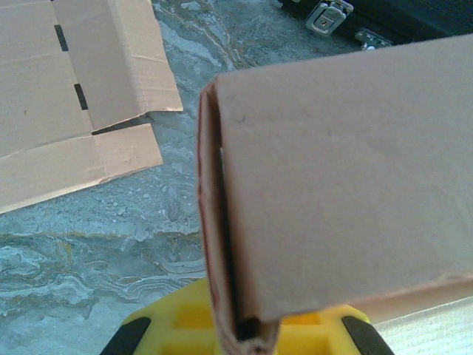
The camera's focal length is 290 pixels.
Query: sideways offset the cardboard at (68, 51) vs gripper
Result: Left: 0.130 m.
Query: Is the black case at (401, 21) inside 0.2 m of the manipulator's finger tips? Yes or no?
Result: No.
Query: Compute the up-down displacement of the cardboard at (68, 51) from the gripper's pointing axis in the tool frame.
Result: Up: 0.065 m.
Query: How far ahead, along the approach direction, is the cardboard at (68, 51) from the gripper fingers?
Result: Approx. 0.162 m.
